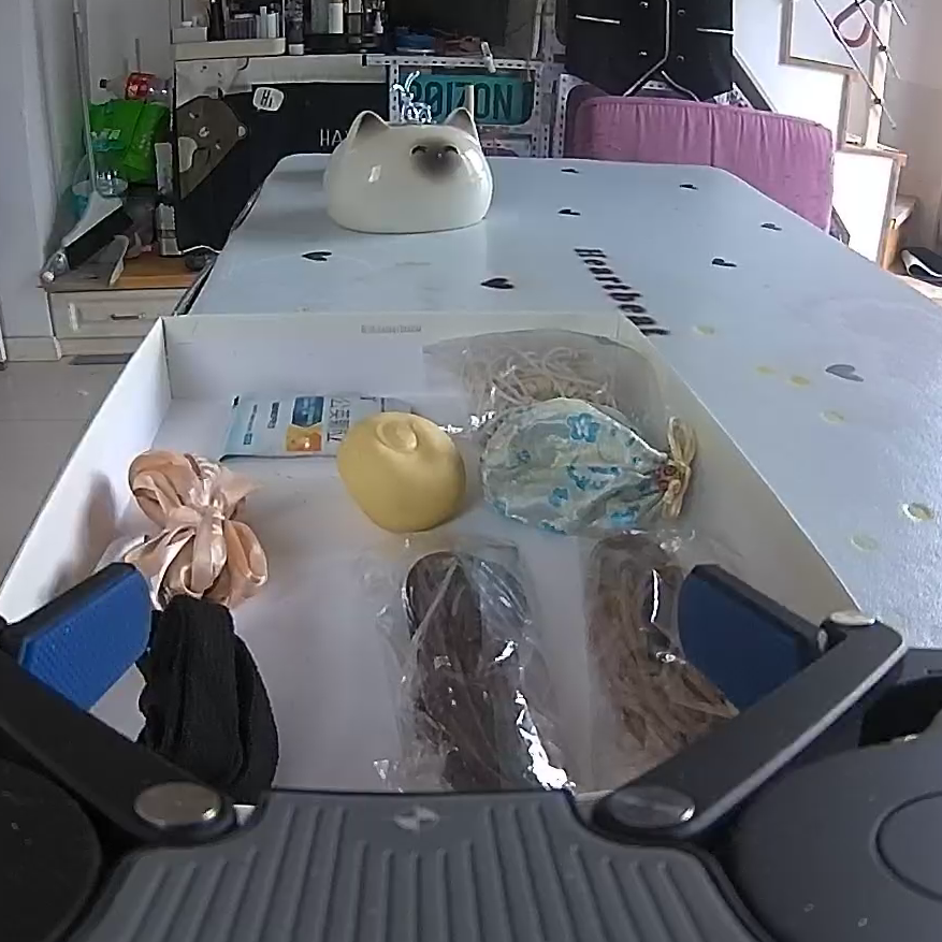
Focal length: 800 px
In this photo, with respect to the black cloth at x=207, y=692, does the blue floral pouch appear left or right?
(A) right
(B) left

A

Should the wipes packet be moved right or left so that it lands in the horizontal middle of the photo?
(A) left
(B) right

B

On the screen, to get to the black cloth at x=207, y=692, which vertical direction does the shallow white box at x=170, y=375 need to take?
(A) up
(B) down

B

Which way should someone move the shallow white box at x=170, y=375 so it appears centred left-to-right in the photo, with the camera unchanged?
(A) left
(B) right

B

